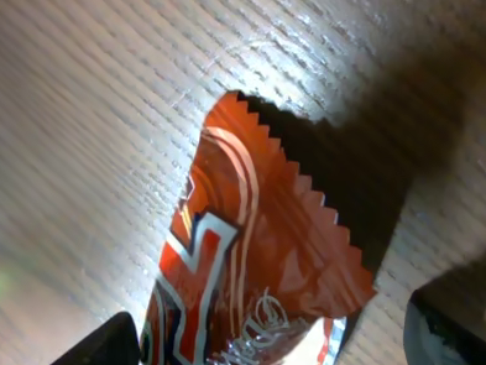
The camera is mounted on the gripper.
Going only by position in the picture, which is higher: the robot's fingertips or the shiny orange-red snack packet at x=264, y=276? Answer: the shiny orange-red snack packet at x=264, y=276
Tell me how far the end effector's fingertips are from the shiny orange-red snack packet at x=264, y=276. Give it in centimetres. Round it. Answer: 3 cm
